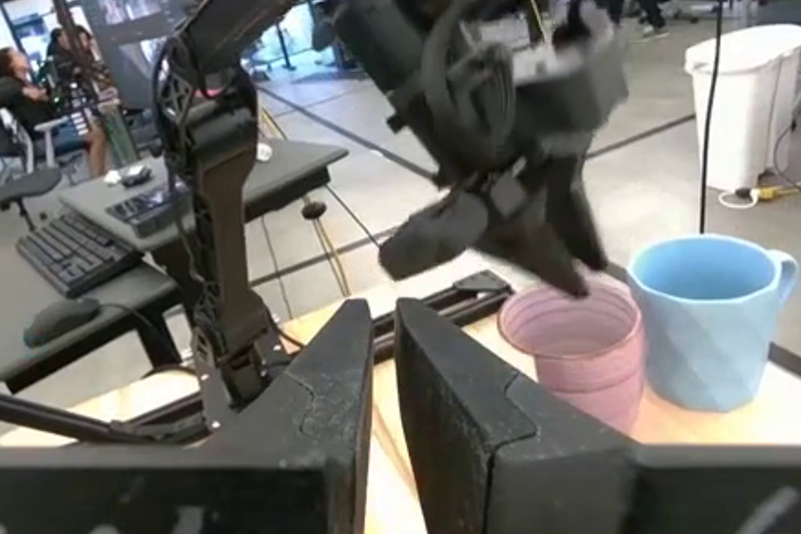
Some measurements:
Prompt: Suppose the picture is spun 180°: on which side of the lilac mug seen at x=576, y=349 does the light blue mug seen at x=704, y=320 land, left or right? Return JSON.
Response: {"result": "left"}

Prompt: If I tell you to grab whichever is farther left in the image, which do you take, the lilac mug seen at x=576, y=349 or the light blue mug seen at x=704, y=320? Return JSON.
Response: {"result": "the lilac mug"}

